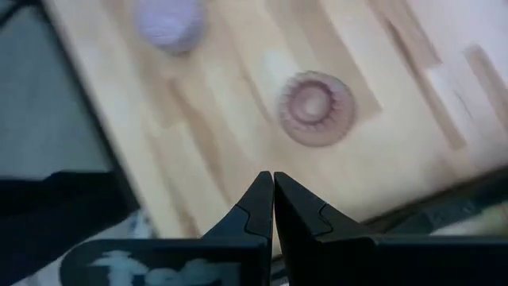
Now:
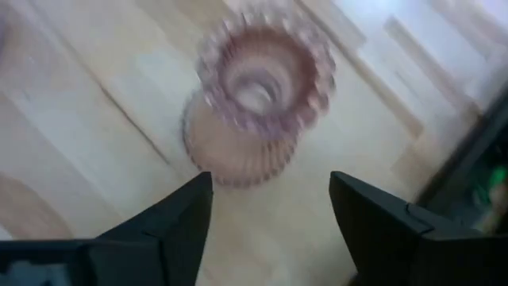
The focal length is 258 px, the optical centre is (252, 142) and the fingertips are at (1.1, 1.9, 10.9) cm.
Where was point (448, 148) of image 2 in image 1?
[480, 166]
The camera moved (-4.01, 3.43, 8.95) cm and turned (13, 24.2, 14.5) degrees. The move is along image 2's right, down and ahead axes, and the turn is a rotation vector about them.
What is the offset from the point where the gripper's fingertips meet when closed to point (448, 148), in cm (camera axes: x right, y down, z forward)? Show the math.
In image 1: (480, 166)
Lens distortion: small
Without the rotation = (480, 166) rotated by (-13, -24.2, -14.5) degrees = (341, 180)
Shift in x = 341 - 448 = -107 px
Pixels from centre = 341 - 252 = 89 px
Depth = (focal length × move right - pixels from centre × move ahead) / shift = (258 × (-4.01) - 89 × 8.95) / (-107) = (-1034.58 - 796.55) / (-107) = -1831.13 / (-107) = 17.1 cm
Right of the camera ≈ 13.2 cm
Down from the camera ≈ 0.4 cm
Offset = (right, down, depth) - fingertips = (13.2, 0.4, 17.1) - (1.1, 1.9, 10.9) = (12.1, -1.5, 6.2) cm
Between the fingers? no
